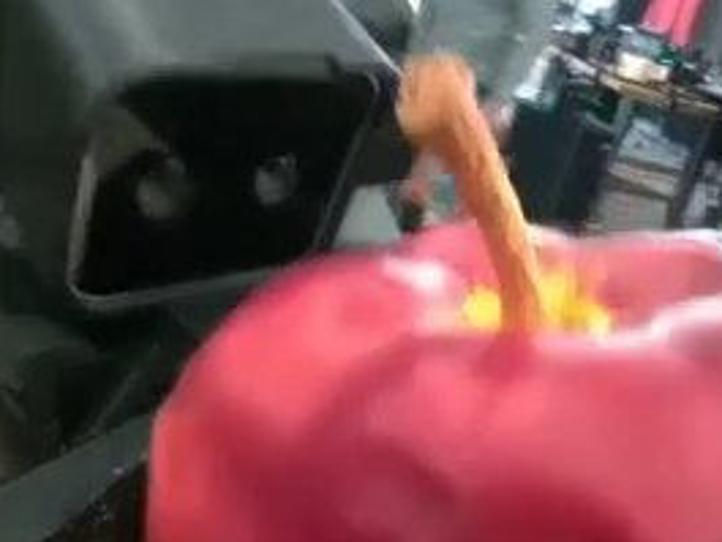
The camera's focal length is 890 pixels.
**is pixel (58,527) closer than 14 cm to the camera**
Yes

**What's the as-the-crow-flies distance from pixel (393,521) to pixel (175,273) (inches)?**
3.4 in

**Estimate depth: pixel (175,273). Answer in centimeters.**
14.2 cm

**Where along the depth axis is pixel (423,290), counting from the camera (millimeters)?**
76 mm

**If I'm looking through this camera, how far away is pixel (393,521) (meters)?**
0.063 m

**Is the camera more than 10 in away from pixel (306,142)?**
No

